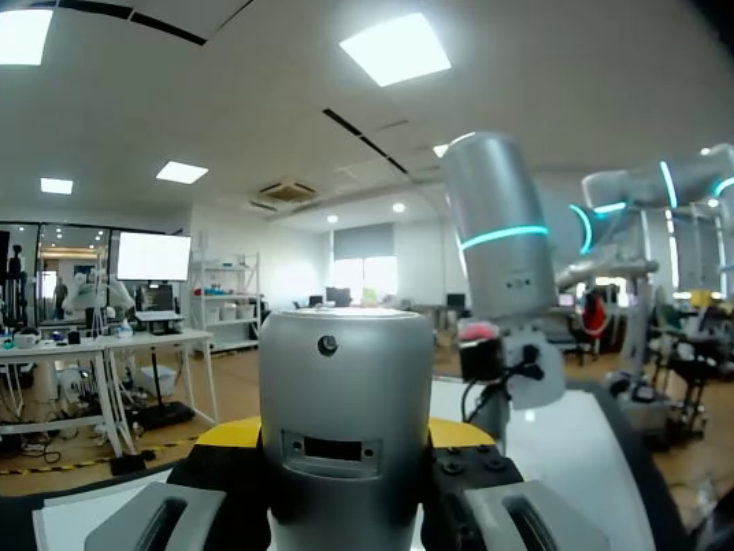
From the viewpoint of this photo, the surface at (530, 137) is 256 centimeters away.
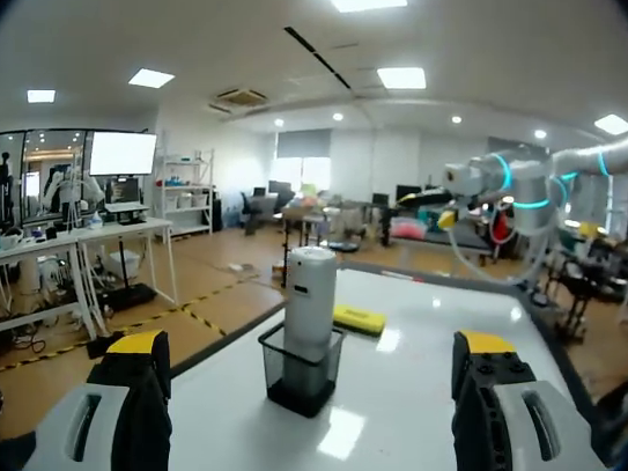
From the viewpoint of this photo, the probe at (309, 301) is 23 centimeters away.
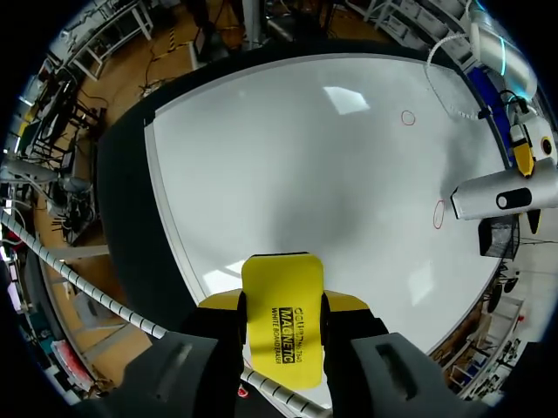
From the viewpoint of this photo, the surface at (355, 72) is 22 centimeters away.
